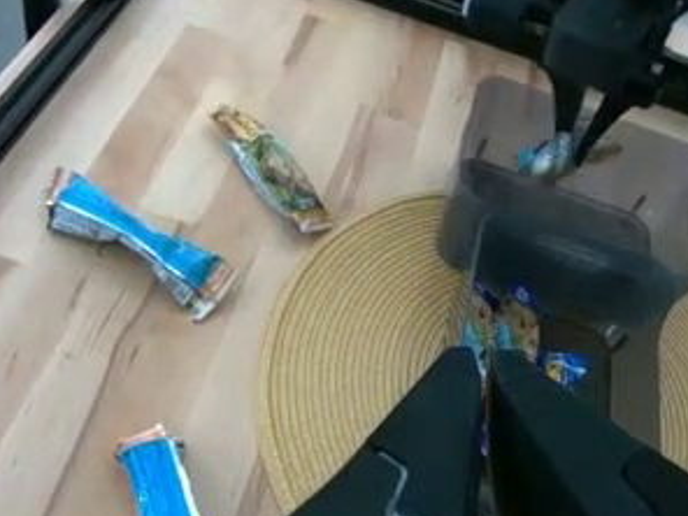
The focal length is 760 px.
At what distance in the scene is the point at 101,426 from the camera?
0.435 m

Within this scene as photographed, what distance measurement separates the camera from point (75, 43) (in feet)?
1.977

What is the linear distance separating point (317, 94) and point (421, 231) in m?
0.160

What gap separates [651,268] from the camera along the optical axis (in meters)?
0.491

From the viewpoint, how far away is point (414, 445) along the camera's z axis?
0.074m

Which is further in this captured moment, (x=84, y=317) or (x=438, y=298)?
(x=438, y=298)

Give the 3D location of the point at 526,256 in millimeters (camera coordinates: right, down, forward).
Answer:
(125, -1, 506)

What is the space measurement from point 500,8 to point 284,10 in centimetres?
27.2

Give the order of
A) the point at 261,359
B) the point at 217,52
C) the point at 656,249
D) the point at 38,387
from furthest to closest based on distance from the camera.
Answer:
the point at 217,52 > the point at 656,249 > the point at 261,359 > the point at 38,387

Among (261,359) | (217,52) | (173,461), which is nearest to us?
(173,461)

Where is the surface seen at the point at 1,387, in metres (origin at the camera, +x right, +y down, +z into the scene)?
(-0.190, 0.072, 0.439)

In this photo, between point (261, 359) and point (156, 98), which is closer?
point (261, 359)

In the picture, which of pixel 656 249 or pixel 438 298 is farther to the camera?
pixel 656 249

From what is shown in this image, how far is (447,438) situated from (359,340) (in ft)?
1.405

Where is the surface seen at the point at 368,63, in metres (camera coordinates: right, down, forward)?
(0.023, -0.175, 0.678)

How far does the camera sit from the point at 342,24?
0.705m

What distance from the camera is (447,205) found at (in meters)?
0.534

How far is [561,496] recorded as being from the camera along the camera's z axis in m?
0.066

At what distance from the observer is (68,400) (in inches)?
17.37

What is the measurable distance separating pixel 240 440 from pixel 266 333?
0.074 meters

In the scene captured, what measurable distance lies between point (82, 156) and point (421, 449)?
20.49 inches

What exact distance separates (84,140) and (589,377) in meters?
0.394

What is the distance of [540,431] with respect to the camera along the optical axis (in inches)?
3.00
